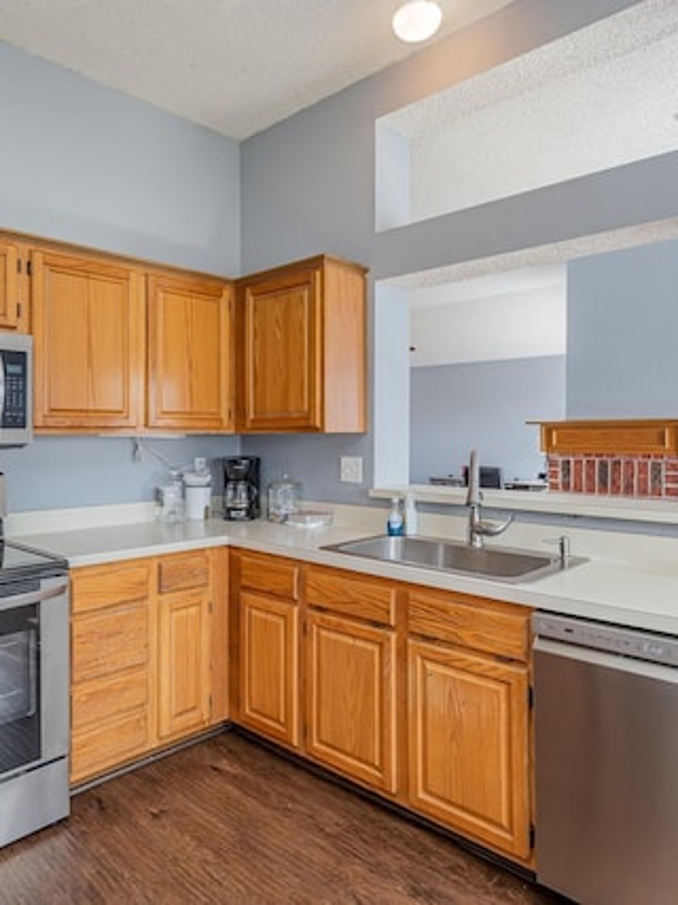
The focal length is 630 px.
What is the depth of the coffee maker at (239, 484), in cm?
334.3
